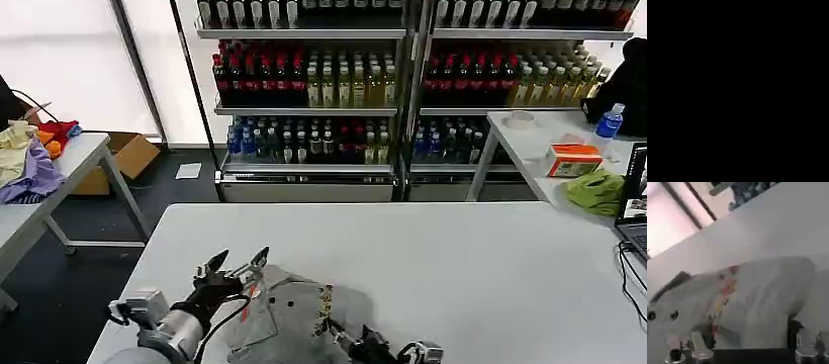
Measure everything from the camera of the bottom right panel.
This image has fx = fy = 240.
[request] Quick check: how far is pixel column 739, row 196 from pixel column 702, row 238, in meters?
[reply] 0.890
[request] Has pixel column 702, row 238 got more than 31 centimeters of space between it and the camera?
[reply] yes
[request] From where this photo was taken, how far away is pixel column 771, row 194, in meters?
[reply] 0.494
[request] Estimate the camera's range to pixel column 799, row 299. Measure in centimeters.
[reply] 23.0
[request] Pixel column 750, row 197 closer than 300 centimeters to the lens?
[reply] yes
